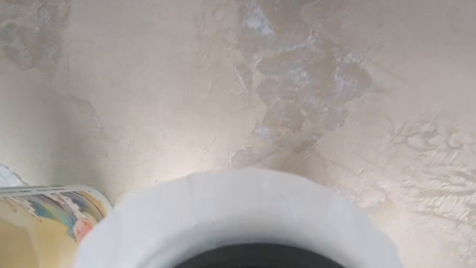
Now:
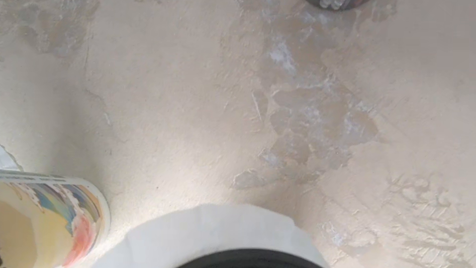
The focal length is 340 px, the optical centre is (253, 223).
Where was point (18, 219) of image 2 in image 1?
[13, 230]
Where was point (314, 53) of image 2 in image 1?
[293, 12]
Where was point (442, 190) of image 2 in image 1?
[451, 132]
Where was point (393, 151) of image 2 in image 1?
[392, 99]
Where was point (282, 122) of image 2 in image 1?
[269, 92]
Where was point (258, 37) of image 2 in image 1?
[232, 7]
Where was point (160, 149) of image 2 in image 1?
[153, 142]
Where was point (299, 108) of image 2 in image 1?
[285, 73]
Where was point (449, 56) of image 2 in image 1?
out of view
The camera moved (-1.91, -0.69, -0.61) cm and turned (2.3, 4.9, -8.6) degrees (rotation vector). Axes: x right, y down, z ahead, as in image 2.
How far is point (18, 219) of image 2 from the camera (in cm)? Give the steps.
Same point in image 1: (13, 230)
Lens distortion: small
With the camera's turn undone = (13, 230) rotated by (-2.3, -4.9, 8.6) degrees = (-32, 204)
Parallax in x = -32 − 18 = -50 px
Pixels from centre = -32 − 253 = -285 px
Depth = (focal length × move right − pixels from centre × move ahead) ÷ parallax = (340 × (-1.91) − (-285) × (-0.61)) ÷ (-50) = (-649.4 − 173.85) ÷ (-50) = -823.25 ÷ (-50) = 16.5 cm
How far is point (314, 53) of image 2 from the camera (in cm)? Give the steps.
Same point in image 1: (293, 12)
Lens distortion: small, but non-square pixels can throw off triangulation
Estimated depth ≈ 25.6 cm
